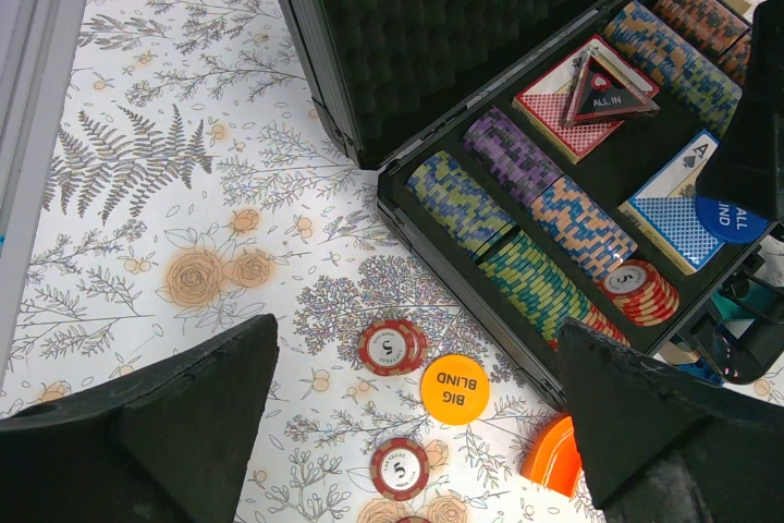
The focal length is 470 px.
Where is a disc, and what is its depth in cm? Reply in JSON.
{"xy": [400, 471], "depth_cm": 31.4}
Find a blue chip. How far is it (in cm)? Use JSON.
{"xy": [736, 226], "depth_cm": 31.0}
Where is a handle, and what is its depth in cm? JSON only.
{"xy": [739, 356], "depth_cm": 31.5}
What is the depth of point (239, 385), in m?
0.12
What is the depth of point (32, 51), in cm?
40.7
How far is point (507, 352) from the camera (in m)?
0.32
